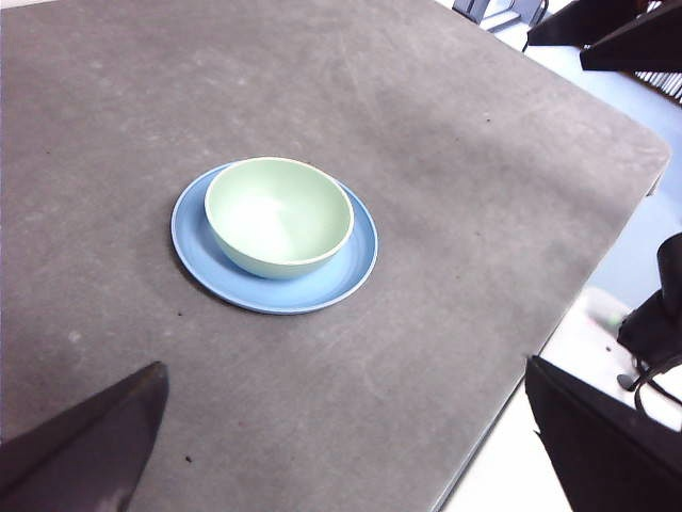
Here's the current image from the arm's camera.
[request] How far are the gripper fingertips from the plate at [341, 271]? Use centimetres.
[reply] 35.8 cm
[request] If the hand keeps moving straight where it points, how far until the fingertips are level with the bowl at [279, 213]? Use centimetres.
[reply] 39.0 cm
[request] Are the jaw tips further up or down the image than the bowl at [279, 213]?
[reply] down
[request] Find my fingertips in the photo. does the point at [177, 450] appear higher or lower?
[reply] lower
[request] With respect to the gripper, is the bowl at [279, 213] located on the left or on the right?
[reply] left
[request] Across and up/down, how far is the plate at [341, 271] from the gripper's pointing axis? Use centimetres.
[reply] left 0.9 cm / down 11.1 cm
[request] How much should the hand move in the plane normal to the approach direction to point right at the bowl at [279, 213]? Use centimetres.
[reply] left 7.5 cm / down 6.6 cm
